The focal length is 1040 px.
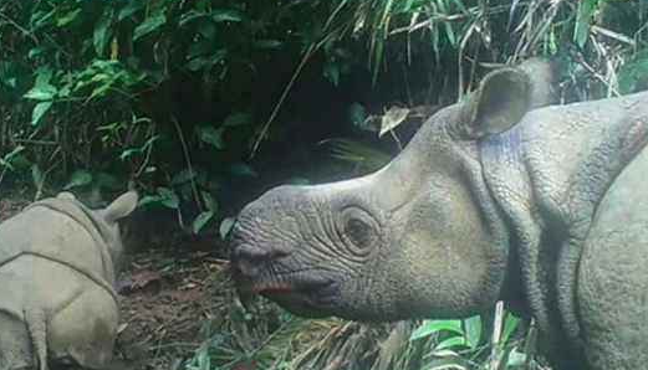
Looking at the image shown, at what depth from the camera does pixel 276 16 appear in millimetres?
2042

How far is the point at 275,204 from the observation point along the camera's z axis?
2.03 meters

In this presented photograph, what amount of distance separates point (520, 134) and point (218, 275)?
64 cm

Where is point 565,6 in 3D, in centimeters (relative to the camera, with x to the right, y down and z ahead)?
(46, -34, 198)

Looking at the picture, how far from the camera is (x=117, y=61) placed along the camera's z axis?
6.81ft

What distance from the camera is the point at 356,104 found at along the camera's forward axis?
6.62ft

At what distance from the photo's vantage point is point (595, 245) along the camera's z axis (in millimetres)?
1948

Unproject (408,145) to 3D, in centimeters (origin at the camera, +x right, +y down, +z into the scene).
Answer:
(16, -8, 201)

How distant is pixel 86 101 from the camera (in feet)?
6.83

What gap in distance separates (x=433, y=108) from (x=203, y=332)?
24.6 inches

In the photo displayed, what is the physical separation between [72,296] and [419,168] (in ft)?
2.40

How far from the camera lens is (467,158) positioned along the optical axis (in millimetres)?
1996

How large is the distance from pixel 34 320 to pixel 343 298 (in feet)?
2.03

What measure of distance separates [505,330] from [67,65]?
1012 millimetres

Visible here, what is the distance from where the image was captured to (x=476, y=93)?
77.9 inches

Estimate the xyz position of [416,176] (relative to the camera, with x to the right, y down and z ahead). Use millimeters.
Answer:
(177, -16, 2015)

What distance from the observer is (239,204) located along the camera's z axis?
6.70ft

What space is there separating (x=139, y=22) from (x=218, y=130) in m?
0.27
